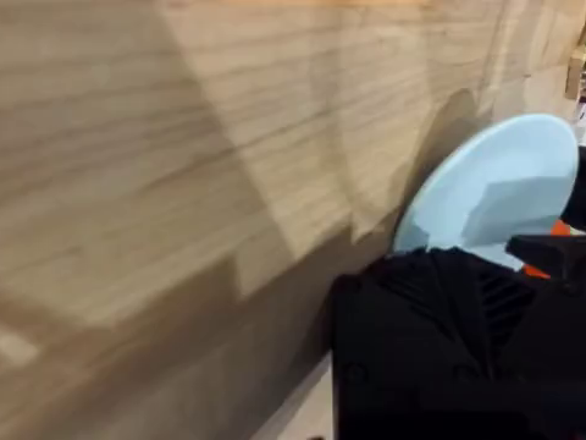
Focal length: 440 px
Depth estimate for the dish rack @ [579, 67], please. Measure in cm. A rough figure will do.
52 cm

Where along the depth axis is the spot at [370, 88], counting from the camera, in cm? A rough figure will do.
13 cm

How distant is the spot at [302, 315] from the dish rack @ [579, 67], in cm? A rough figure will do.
56 cm

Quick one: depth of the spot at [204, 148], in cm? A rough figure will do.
8 cm

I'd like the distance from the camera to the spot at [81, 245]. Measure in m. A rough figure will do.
0.07 m

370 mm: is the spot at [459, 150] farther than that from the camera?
no

